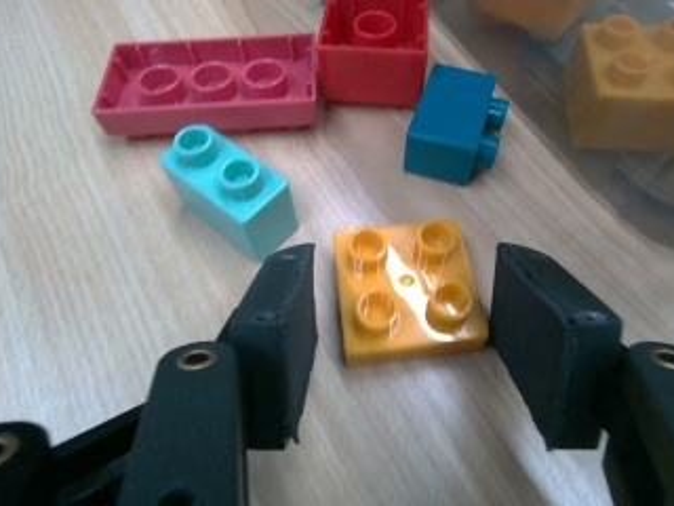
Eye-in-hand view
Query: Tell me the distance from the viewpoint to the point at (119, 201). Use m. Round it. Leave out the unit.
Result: 0.13
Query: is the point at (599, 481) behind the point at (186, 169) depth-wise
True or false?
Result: False
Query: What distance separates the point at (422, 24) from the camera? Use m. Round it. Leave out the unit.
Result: 0.13
